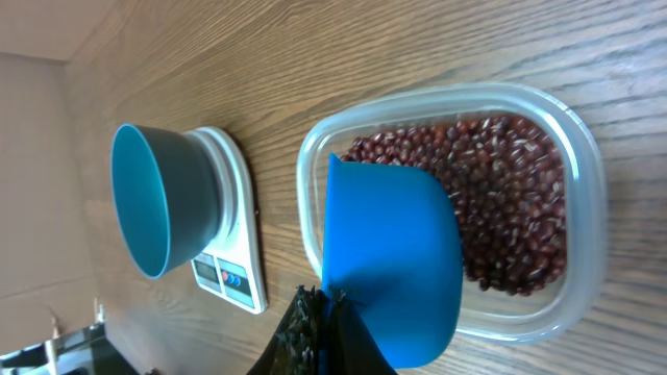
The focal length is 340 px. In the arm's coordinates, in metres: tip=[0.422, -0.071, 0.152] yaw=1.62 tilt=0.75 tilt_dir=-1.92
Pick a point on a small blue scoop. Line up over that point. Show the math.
Small blue scoop: at (392, 265)
Where the gripper would land: (364, 289)
Error right in the image ≈ 0.005 m
Error up in the image ≈ 0.007 m
Image right, in the arm's axes = (cos(yaw), sin(yaw)) = (cos(1.62), sin(1.62)) = (-0.049, 0.999)
Image up, in the arm's axes = (-sin(yaw), cos(yaw)) = (-0.999, -0.049)
Move = error right * image right + error up * image up = 0.005 * (-0.049, 0.999) + 0.007 * (-0.999, -0.049) = (-0.007, 0.005) m
New position = tip + move = (0.422, -0.071) + (-0.007, 0.005) = (0.415, -0.066) m
Length of the move = sqrt((-0.007)^2 + 0.005^2) = 0.009 m
Lined up before moving (within 0.02 m)? 0.009 < 0.02, so yes
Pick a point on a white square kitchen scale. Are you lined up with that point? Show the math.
White square kitchen scale: at (225, 266)
Where the gripper would land: (364, 289)
Error right in the image ≈ -0.303 m
Error up in the image ≈ -0.117 m, ignoring height (the point only appears above the landing spot because of the viewpoint)
Image right, in the arm's axes = (cos(yaw), sin(yaw)) = (cos(1.62), sin(1.62)) = (-0.049, 0.999)
Image up, in the arm's axes = (-sin(yaw), cos(yaw)) = (-0.999, -0.049)
Move = error right * image right + error up * image up = -0.303 * (-0.049, 0.999) + (-0.117) * (-0.999, -0.049) = (0.132, -0.297) m
New position = tip + move = (0.422, -0.071) + (0.132, -0.297) = (0.554, -0.368) m
Length of the move = sqrt(0.132^2 + (-0.297)^2) = 0.325 m
Lined up (within 0.02 m)? 0.325 >= 0.02, so no
